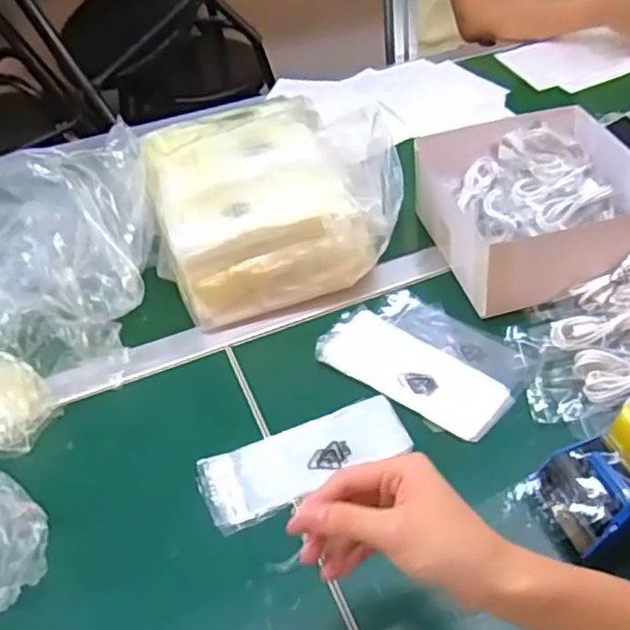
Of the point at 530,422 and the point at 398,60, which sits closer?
the point at 530,422

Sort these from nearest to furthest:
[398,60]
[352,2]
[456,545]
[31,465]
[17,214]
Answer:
1. [456,545]
2. [31,465]
3. [17,214]
4. [398,60]
5. [352,2]

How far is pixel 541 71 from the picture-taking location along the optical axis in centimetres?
102.7

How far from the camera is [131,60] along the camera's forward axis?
1.45m

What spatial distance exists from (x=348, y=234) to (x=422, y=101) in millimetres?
431

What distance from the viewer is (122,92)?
66.24 inches

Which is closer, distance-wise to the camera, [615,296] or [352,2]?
[615,296]

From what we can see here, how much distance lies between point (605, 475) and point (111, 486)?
0.40 metres

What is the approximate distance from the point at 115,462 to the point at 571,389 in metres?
0.40

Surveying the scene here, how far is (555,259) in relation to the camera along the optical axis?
636 mm

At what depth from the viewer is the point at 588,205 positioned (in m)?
0.70

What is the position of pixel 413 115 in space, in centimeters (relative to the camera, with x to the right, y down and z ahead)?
(14.7, -27.7, 97.7)

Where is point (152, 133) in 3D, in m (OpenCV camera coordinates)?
(-0.165, -0.187, 0.771)

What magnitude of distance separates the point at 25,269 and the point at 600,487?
555 millimetres

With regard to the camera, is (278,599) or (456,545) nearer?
(456,545)

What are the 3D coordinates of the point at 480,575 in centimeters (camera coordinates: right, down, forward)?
(9.2, 14.5, 34.6)

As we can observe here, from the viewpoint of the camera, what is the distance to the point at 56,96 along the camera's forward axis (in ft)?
5.12

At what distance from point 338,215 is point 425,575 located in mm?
374

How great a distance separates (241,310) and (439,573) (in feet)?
1.28

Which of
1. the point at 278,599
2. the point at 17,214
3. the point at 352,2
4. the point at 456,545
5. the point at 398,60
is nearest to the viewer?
the point at 456,545

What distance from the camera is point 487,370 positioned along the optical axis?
0.61 metres

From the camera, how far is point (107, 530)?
1.812ft

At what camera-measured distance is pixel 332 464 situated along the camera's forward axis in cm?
55.8
